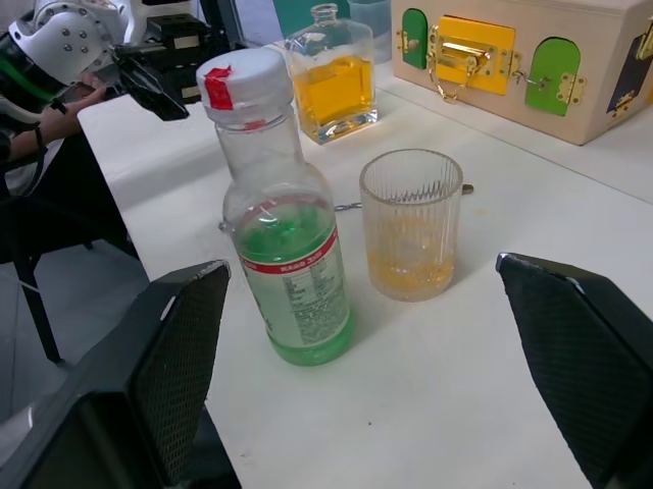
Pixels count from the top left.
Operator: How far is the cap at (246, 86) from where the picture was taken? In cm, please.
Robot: Roughly 15.6 cm.
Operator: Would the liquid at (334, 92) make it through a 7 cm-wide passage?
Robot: no
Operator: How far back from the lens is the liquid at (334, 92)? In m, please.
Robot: Maybe 0.471 m.
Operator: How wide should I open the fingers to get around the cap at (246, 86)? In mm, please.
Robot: Around 36 mm, I'd say.
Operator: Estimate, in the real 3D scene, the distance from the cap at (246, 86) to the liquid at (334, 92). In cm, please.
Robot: 33.8 cm or so.
